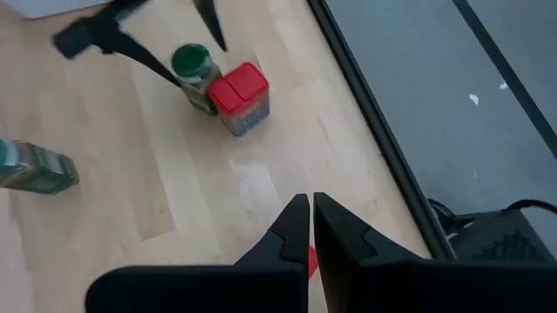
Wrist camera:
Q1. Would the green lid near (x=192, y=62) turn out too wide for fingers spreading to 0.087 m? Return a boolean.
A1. false

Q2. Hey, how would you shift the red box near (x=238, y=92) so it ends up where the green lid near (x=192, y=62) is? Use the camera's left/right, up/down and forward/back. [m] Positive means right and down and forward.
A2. -0.048, -0.029, -0.020

